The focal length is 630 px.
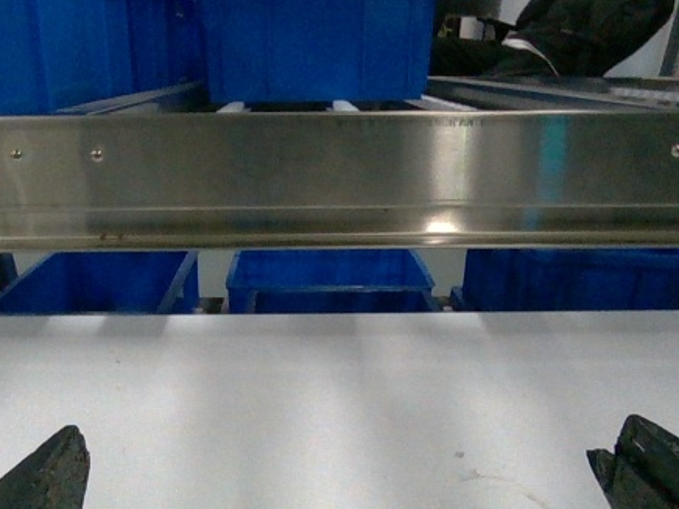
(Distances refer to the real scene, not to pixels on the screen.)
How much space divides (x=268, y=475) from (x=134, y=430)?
0.101 m

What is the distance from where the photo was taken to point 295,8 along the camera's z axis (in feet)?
2.920

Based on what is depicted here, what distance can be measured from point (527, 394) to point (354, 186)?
196 mm

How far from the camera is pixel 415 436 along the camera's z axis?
41.3 centimetres

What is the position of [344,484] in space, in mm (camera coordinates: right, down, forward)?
(3, 139, 372)

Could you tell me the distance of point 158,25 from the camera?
0.897m

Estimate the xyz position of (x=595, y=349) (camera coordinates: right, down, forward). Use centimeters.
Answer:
(20.5, 7.7, 51.5)

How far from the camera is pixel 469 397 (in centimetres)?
45.4

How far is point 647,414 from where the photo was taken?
0.443m

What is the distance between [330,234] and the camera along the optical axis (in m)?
0.474

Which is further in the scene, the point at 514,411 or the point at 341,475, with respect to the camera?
the point at 514,411

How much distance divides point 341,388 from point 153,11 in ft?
2.164

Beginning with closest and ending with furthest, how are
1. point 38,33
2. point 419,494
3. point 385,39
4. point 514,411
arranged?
1. point 419,494
2. point 514,411
3. point 38,33
4. point 385,39

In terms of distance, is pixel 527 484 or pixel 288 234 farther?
pixel 288 234

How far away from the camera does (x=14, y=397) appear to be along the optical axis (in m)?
0.433

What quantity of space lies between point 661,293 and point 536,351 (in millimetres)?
429

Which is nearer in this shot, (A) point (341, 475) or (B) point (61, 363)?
(A) point (341, 475)

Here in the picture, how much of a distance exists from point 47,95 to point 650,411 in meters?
0.543

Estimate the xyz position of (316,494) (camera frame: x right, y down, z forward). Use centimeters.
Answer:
(-1.3, 14.2, 36.4)

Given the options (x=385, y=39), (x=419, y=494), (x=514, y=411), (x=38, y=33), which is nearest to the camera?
(x=419, y=494)

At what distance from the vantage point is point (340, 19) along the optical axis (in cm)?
90.1

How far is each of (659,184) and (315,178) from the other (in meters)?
0.250

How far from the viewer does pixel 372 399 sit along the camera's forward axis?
448 mm
